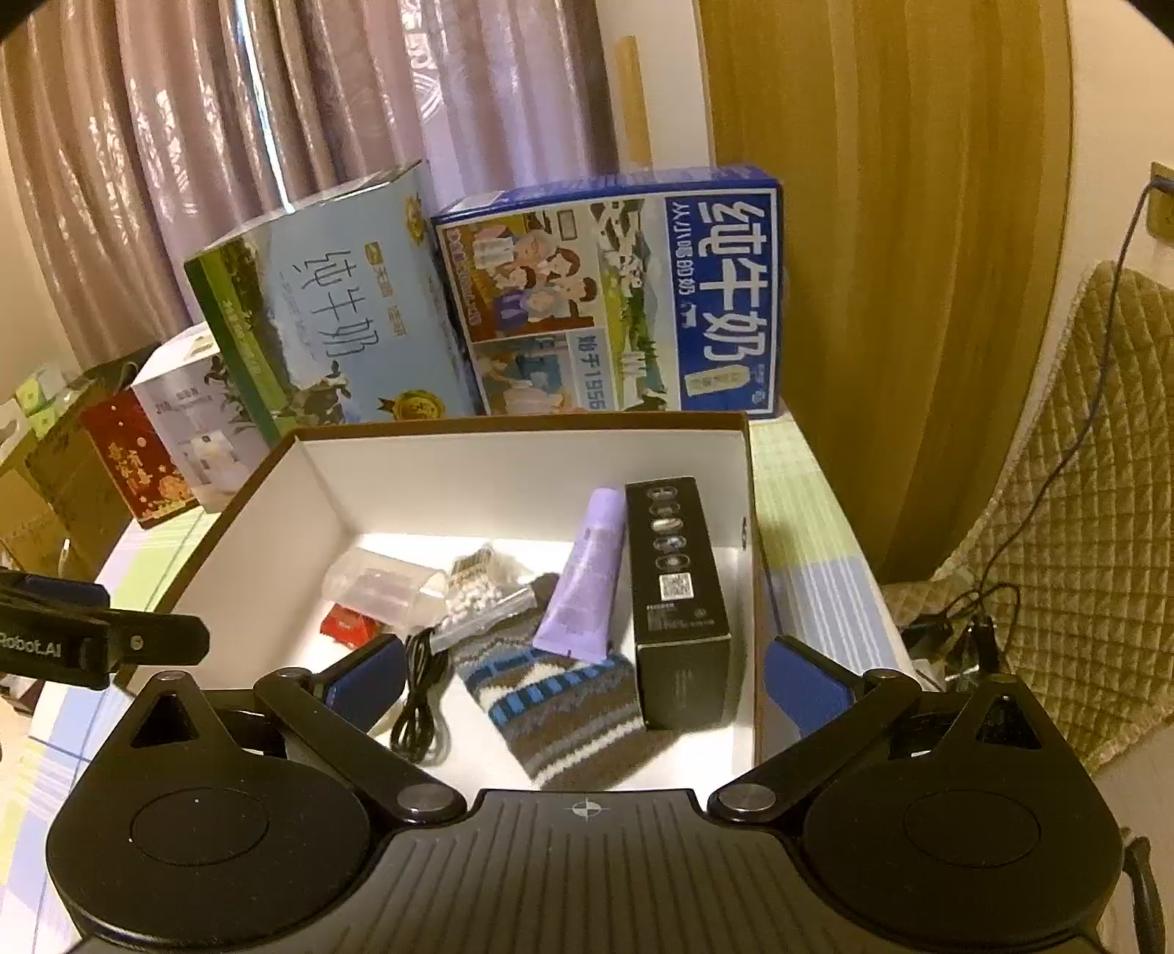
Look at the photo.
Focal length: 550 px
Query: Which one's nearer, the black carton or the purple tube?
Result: black carton
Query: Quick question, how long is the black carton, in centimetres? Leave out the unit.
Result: 14.6
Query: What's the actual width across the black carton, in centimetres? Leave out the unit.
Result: 4.3
